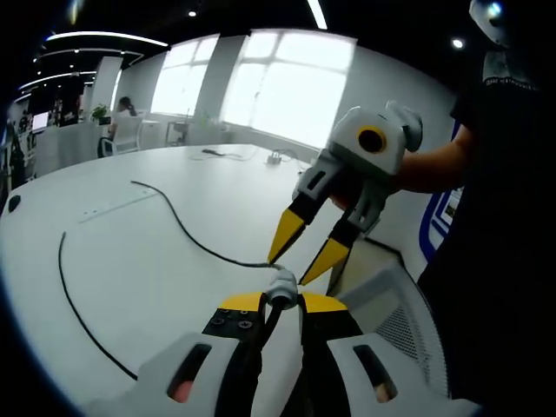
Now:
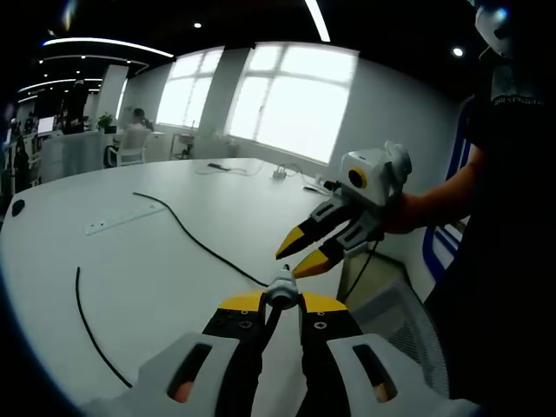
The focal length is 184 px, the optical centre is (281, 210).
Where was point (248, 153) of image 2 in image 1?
[244, 139]
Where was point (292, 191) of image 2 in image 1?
[287, 176]
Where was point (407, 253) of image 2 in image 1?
[403, 240]
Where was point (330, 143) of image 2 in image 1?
[326, 130]
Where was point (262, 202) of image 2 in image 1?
[256, 187]
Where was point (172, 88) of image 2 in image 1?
[167, 76]
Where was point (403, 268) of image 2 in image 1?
[399, 255]
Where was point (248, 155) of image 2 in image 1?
[243, 141]
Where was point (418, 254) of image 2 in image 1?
[414, 241]
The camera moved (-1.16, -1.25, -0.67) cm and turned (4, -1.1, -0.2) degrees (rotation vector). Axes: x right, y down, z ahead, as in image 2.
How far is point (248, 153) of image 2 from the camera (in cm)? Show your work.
Same point in image 1: (244, 139)
Lens distortion: small
With the camera's turn undone = (244, 139) rotated by (-4, 1.1, 0.2) degrees = (249, 154)
Disparity in x = 249 - 248 = 1 px, too small to triangulate
Depth ≈ 277.9 cm
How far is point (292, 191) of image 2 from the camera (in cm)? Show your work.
Same point in image 1: (287, 176)
Lens distortion: small
With the camera's turn undone = (287, 176) rotated by (-4, 1.1, 0.2) degrees = (291, 189)
Disparity in y = 189 - 191 = -2 px, too small to triangulate
Depth ≈ 118.0 cm
